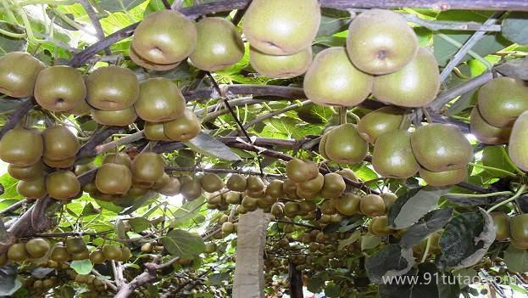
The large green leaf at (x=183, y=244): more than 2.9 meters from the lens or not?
No.

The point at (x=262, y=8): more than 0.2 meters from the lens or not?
Yes.

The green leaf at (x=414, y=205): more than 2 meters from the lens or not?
No.

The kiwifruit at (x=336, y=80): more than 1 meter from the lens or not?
No.

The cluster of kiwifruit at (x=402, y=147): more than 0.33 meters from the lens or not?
Yes.

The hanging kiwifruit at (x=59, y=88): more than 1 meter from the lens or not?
No.

